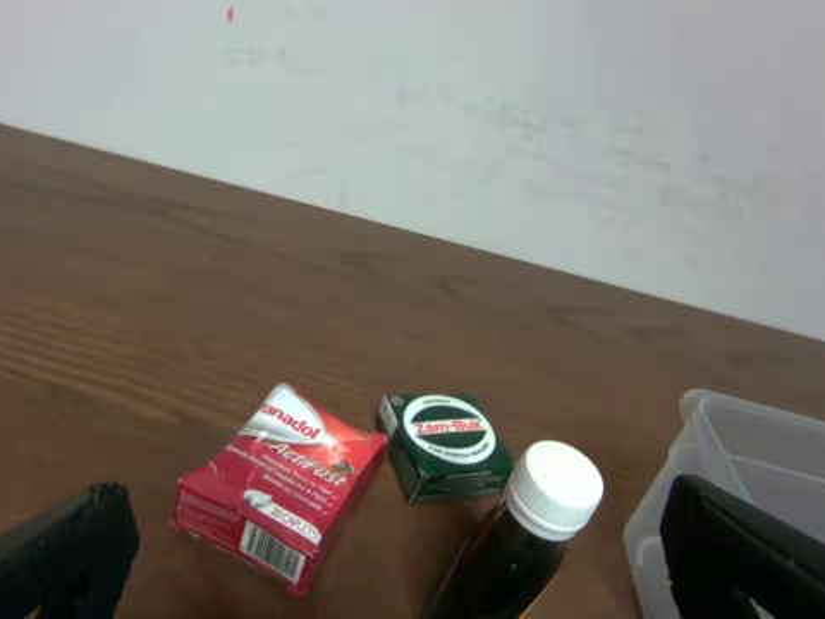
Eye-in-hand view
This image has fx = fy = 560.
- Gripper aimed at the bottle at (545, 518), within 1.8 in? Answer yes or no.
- No
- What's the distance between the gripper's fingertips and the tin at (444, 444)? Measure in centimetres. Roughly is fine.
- Around 24 cm
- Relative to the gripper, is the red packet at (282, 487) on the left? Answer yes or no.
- Yes
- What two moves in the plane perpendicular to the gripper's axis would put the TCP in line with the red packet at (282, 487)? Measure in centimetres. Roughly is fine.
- Left 5 cm, down 12 cm
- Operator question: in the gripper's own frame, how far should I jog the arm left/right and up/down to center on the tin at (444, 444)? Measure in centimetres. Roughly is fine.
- Right 3 cm, down 14 cm
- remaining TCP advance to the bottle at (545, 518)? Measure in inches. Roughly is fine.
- Around 3 in
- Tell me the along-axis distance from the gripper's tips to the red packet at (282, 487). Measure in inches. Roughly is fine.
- Around 5 in
